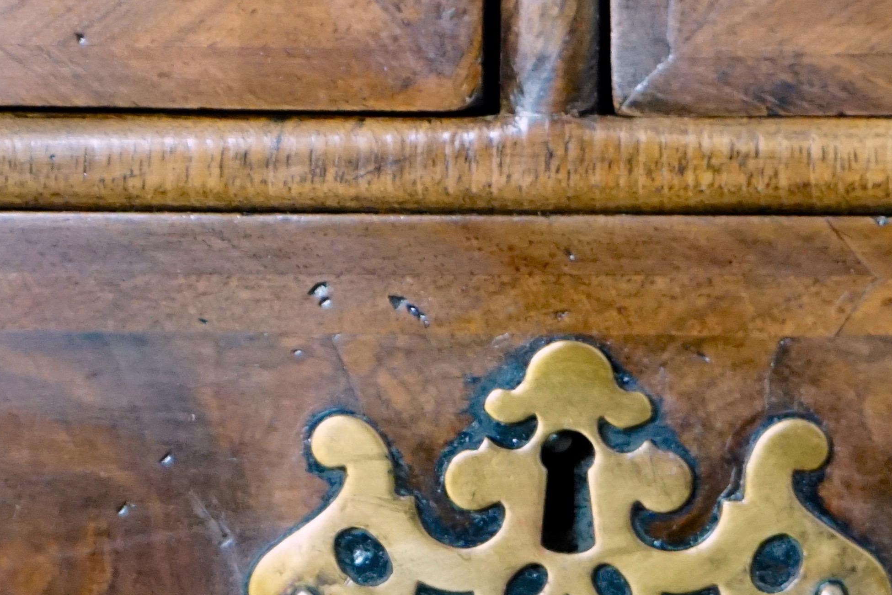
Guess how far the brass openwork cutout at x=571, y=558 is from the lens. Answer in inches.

12.5 in

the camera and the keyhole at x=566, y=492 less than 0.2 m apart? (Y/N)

N

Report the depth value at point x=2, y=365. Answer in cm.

32.0 cm

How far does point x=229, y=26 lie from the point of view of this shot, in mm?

316 mm

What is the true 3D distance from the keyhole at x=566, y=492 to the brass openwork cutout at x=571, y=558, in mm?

10 mm

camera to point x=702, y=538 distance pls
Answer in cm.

31.7 cm

